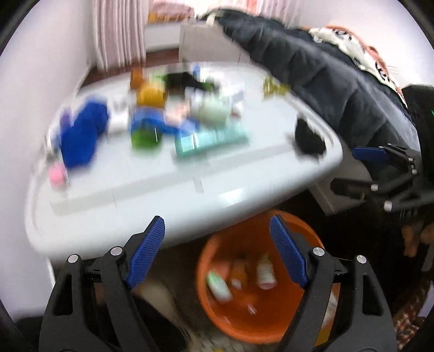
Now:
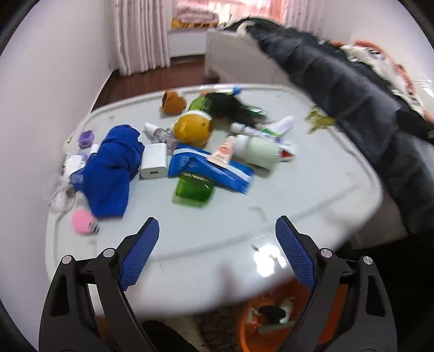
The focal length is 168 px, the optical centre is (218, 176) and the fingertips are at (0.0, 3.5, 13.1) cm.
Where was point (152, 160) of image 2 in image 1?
[117, 124]
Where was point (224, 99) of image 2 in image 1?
[180, 74]
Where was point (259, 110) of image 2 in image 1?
[214, 82]
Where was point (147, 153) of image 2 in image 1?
[114, 119]
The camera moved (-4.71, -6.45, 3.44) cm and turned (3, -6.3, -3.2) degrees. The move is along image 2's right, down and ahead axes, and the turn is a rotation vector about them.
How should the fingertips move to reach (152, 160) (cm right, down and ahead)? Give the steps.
Match in image 1: (117, 124)
Lens distortion: too large to triangulate
Depth by eye ~ 22.3 cm
Right of the camera ~ -9.2 cm
Down from the camera ~ -2.2 cm
From the fingertips = (right, down, depth) - fingertips = (-9.2, -2.2, 22.3) - (0.0, 3.5, 13.1) = (-9.2, -5.7, 9.2) cm
Would closing now pinch that exact spot? no
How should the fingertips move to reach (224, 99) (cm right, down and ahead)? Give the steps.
Match in image 1: (180, 74)
Lens distortion: too large to triangulate
Depth by eye ~ 27.3 cm
Right of the camera ~ 1.1 cm
Down from the camera ~ -13.4 cm
From the fingertips = (right, down, depth) - fingertips = (1.1, -13.4, 27.3) - (0.0, 3.5, 13.1) = (1.1, -16.9, 14.2) cm
Would closing now pinch that exact spot? no
